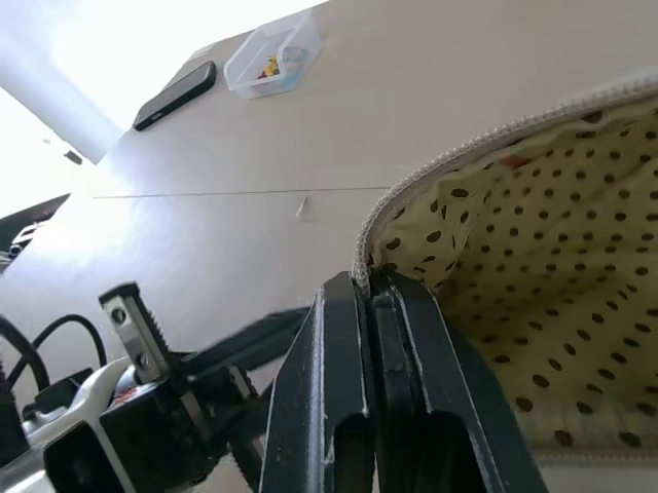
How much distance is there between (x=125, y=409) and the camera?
136 millimetres

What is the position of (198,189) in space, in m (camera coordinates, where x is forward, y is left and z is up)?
(0.470, 0.144, 0.067)

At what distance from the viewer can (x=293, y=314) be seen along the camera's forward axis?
16.4 centimetres

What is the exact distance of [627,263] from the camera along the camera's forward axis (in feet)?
0.466

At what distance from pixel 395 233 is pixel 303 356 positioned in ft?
0.132

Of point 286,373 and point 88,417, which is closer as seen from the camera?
point 286,373

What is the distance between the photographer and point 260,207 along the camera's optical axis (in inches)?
14.95

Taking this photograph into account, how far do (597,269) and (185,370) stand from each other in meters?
0.157

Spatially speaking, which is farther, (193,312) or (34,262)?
(34,262)

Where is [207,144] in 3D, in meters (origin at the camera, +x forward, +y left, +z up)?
(0.535, 0.154, 0.136)

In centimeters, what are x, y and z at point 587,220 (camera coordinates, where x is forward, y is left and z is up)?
(14.3, -9.4, 0.9)

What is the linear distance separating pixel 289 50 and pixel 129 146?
37.8cm

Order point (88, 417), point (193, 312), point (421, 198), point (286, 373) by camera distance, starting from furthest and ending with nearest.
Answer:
point (193, 312), point (88, 417), point (421, 198), point (286, 373)

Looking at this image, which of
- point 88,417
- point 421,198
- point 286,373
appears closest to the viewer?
point 286,373

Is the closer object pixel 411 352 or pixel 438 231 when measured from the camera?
pixel 411 352

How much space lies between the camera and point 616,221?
5.56 inches

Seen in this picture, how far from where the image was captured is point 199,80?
67.8cm

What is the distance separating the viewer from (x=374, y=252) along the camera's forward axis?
90 millimetres

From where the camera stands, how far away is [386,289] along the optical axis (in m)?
0.079

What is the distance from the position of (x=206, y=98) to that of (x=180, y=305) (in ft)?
1.428

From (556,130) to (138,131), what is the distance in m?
0.785

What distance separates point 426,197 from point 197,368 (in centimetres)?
11.3

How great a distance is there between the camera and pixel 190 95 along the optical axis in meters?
0.686
